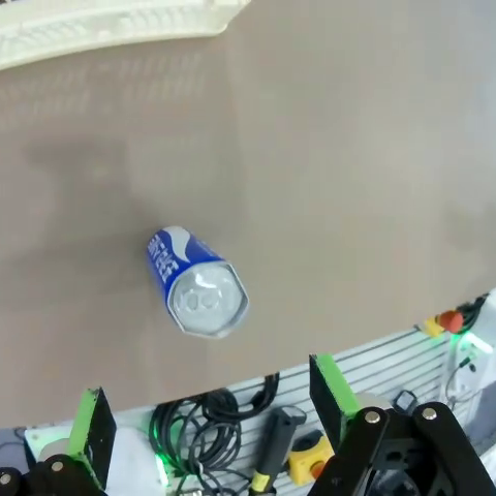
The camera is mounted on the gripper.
- Set the gripper width for the can @ [195, 284]: how wide is it in mm? Roughly is fine.
- 45 millimeters
- Let me know the depth of the can @ [195, 284]. In mm, please. Roughly is fine.
- 225 millimeters
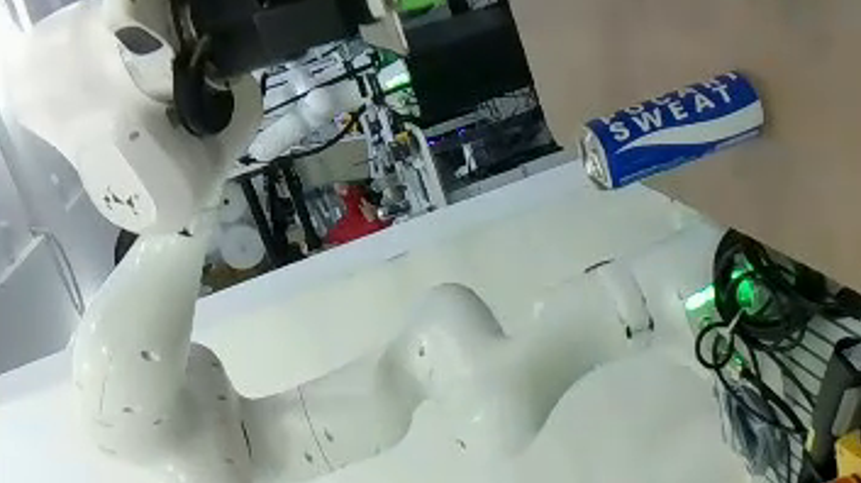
- Set the gripper width for the blue can @ [669, 128]: how wide is it in mm? Roughly is fine.
- 51 millimeters
- Let me know the depth of the blue can @ [669, 128]. In mm, please. Roughly is fine.
- 599 millimeters
